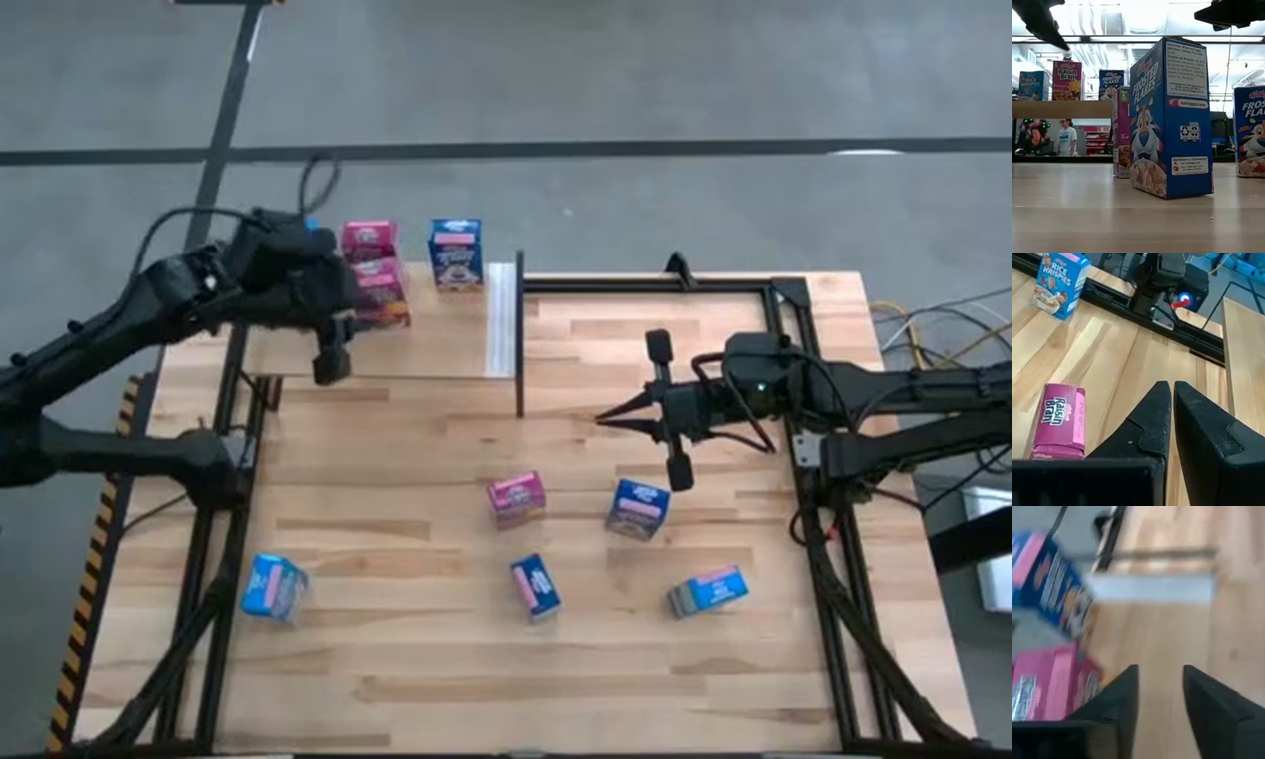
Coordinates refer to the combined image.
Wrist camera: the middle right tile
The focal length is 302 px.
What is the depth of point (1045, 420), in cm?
24.9
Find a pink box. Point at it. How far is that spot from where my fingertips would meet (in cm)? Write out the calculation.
Where the fingertips would meet: pixel (1177, 396), depth: about 10.9 cm
Pink box: pixel (1062, 421), depth: about 25.2 cm
Ahead = object depth - fingertip depth = 25.2 - 10.9 = 14.3 cm
Right of the fingertips: about -8.2 cm
Down from the fingertips: about 4.6 cm
Straight-line distance = sqrt(ahead^2 + right^2 + down^2) = sqrt(14.3^2 + (-8.2)^2 + 4.6^2) = 17.1 cm
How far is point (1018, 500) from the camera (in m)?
0.034
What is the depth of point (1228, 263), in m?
4.495
